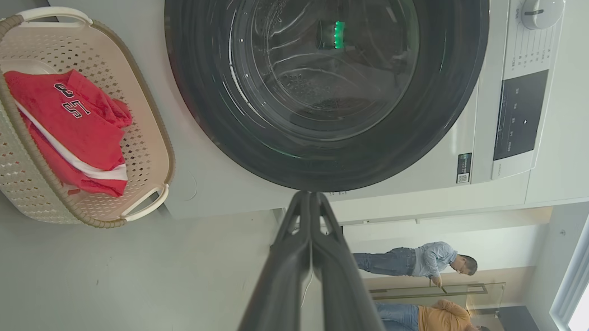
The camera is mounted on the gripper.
> Measure the straight-line distance from the door located at (450, 95) to the point at (139, 53).
A) 237 millimeters B) 515 millimeters
B) 515 millimeters
> distance from camera to the point at (325, 55)?
A) 477 millimeters B) 1699 millimeters C) 901 millimeters
A) 477 millimeters
> What's the camera depth reading for the door located at (450, 95)?
A) 419 millimeters B) 194 millimeters
A) 419 millimeters
> Between the point at (139, 53) and the point at (451, 10), which is at greater depth?
A) the point at (451, 10) B) the point at (139, 53)
B) the point at (139, 53)
> The point at (288, 91) or the point at (459, 70): which one is nearer the camera?
A) the point at (288, 91) B) the point at (459, 70)
B) the point at (459, 70)
> From the camera's point of view, is the point at (474, 95) more than 710 millimeters away?
A) No B) Yes
A) No
> So how far away from us is the point at (476, 145) in this picture?
A) 4398 millimeters B) 1005 millimeters C) 480 millimeters D) 2102 millimeters
C) 480 millimeters
> Using depth, how far is the point at (325, 55) from the point at (451, 10)?
A) 141 millimeters B) 201 millimeters
B) 201 millimeters
